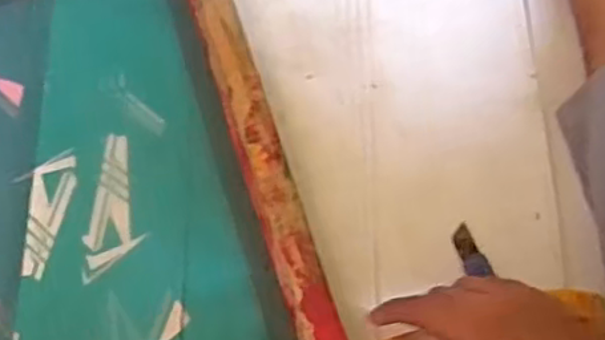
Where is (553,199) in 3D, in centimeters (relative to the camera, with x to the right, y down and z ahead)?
(20.4, 2.5, 70.9)

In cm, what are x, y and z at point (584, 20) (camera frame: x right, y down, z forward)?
(24.1, -13.0, 75.0)

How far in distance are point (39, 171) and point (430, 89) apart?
0.34m

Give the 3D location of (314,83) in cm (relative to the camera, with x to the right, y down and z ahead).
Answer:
(0.8, -7.6, 71.7)

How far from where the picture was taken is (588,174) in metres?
0.69

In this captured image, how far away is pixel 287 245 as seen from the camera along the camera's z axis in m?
0.63

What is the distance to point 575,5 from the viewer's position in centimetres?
75.6

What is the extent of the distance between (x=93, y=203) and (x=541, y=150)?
38.1 centimetres

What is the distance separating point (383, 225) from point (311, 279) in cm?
8.9

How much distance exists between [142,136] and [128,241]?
91 mm

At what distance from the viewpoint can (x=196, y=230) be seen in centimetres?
65.5

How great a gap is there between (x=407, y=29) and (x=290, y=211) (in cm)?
21.4

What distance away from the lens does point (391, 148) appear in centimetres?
70.8

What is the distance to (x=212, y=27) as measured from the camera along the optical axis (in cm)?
68.6

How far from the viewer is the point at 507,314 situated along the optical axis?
21.66 inches

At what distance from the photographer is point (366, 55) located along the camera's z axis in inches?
28.79

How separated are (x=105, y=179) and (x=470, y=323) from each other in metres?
0.31

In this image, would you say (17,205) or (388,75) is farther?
(388,75)

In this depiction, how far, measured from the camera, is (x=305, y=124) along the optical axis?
0.71 metres
